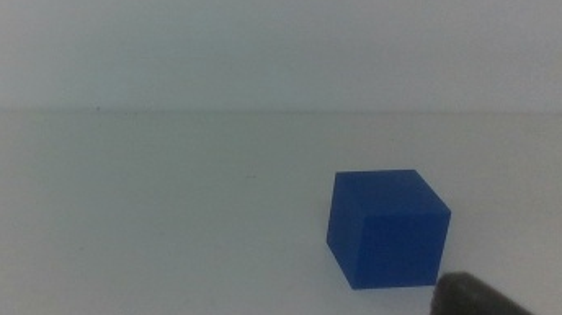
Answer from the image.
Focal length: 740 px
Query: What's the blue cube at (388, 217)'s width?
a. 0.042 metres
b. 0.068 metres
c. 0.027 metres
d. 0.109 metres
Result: b
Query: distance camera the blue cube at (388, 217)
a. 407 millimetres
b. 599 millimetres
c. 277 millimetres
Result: a
